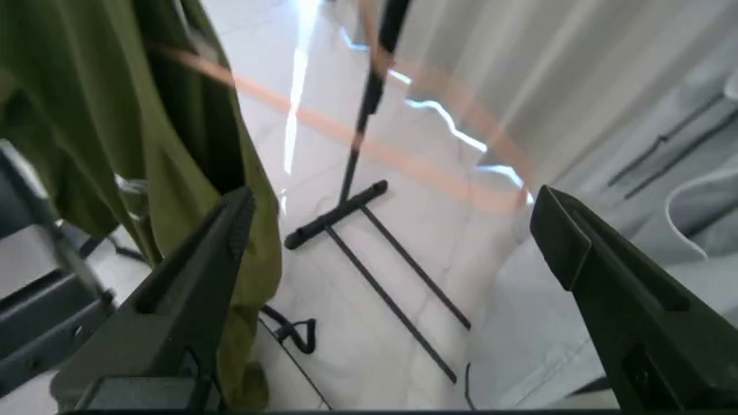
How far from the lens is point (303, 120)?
4.651ft

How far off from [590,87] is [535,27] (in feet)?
0.808

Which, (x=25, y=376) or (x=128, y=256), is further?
(x=128, y=256)

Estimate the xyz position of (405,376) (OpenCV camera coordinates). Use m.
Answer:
(0.107, 0.464, 1.015)

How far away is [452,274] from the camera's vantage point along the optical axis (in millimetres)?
1204

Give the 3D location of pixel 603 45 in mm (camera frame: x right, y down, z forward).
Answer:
(654, -444, 1013)

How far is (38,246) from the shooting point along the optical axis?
1.003ft

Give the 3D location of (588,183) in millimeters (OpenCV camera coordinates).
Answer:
(336, -35, 557)

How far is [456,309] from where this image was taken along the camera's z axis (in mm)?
1143

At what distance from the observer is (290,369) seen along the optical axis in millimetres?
746

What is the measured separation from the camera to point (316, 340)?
3.334ft

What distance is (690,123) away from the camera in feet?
1.350

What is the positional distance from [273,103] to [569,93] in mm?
1028

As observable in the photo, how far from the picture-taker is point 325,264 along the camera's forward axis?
1.141m

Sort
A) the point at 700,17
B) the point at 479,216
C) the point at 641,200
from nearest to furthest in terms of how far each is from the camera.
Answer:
the point at 641,200
the point at 700,17
the point at 479,216

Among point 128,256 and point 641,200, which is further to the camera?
point 128,256

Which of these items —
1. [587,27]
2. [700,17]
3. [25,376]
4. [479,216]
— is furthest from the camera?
[479,216]

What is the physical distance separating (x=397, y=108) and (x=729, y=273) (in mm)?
1314

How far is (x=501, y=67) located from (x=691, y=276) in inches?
41.95

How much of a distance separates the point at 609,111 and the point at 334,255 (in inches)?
36.02

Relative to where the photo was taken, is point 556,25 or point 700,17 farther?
point 556,25

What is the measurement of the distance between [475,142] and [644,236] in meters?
1.136

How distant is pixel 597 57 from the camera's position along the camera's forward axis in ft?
3.411
